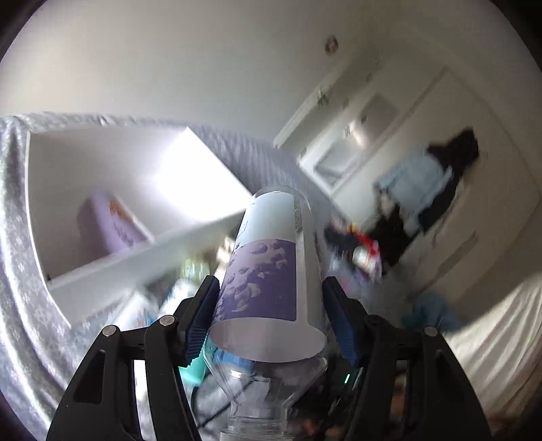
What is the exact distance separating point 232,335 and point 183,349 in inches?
0.89

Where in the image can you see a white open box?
(112, 190)

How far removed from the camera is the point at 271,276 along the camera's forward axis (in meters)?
0.091

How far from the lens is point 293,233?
0.392ft

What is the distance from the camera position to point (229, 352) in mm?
82

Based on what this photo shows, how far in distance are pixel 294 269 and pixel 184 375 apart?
24.0 cm

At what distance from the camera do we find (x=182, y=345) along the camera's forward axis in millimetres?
64

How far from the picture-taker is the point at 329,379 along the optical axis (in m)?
0.330

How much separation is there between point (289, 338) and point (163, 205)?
1.359 ft

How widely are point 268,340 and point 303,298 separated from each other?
24mm

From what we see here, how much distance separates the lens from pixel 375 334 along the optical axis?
0.211 ft

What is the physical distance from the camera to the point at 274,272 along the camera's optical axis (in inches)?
3.64

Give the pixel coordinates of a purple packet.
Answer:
(108, 221)

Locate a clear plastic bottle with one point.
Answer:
(271, 271)

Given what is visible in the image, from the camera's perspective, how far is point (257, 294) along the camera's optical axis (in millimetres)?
84

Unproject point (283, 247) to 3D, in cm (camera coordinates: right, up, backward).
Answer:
(0.8, -1.2, -10.7)

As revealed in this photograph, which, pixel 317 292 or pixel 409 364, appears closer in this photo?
pixel 409 364

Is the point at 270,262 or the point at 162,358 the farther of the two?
the point at 270,262

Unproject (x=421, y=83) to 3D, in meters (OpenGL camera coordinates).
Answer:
(2.287, 2.089, -1.929)

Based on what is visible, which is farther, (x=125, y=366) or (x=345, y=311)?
(x=345, y=311)
